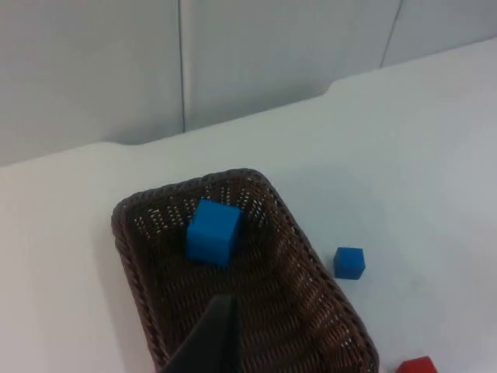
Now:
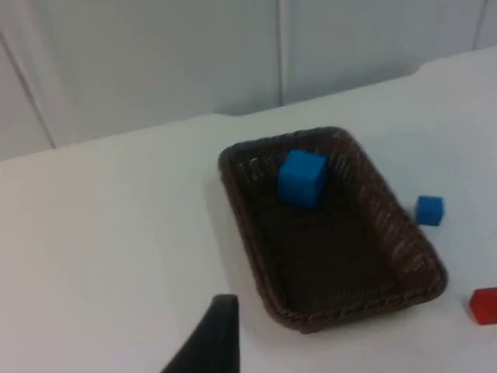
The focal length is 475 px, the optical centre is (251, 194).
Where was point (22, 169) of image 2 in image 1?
out of view
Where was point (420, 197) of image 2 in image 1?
[340, 249]
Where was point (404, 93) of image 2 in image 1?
[316, 118]
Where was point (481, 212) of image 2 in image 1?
[400, 260]
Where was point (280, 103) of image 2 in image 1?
[184, 127]
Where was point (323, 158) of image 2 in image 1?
[237, 211]
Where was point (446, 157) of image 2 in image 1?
[361, 194]
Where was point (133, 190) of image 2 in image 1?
[3, 250]
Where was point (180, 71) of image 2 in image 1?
[60, 97]
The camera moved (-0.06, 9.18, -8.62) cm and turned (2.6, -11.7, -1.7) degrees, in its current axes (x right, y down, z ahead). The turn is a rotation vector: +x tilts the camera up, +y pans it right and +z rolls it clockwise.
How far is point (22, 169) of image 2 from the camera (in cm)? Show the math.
Same point in image 1: out of view, so can't triangulate
Estimated depth ≈ 75.0 cm
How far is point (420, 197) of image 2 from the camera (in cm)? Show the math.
Same point in image 1: (340, 249)
Lens distortion: small
Corrected for the turn = (340, 249) rotated by (-2.6, 11.7, 1.7) degrees = (445, 279)
Parallax in y = 279 − 197 = 82 px
Pixels from centre = 279 − 194 = 85 px
Depth = (focal length × move down − pixels from centre × move ahead) / parallax = (475 × 9.18 − 85 × (-8.62)) / 82 = (4360.5 − (-732.7)) / 82 = 5093.2 / 82 = 62.1 cm
